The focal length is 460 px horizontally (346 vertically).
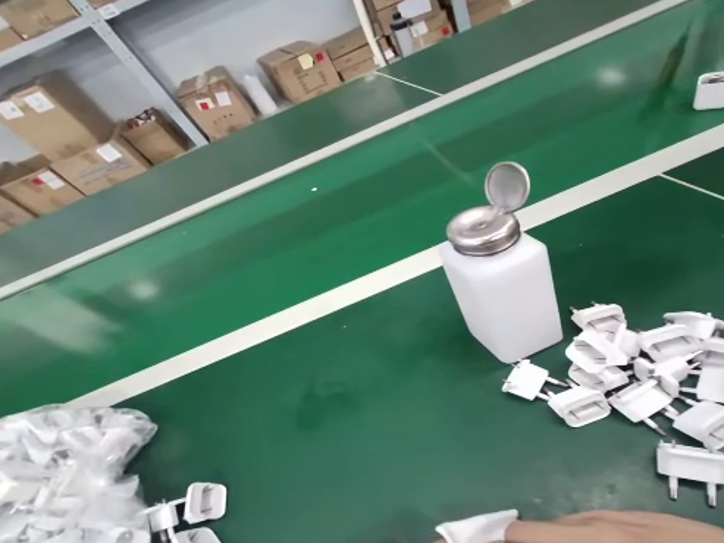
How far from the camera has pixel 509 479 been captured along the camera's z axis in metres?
0.297

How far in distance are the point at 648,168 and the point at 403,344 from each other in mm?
366

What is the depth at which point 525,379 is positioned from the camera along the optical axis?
0.334 m

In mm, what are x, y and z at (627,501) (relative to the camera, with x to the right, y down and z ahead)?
(161, 184, 264)

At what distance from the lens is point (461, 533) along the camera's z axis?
258 millimetres

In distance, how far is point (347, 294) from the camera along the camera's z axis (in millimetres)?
498

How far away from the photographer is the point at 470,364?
0.374 meters

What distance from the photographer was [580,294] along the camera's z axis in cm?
40.6

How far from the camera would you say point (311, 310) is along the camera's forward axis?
49.7 centimetres

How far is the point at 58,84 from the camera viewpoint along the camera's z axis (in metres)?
2.943

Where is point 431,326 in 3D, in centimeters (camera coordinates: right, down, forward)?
(6.5, 6.7, 41.9)

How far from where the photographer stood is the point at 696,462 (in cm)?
25.5

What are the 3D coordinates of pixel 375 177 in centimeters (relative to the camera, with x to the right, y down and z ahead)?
(2.1, -18.6, 70.7)
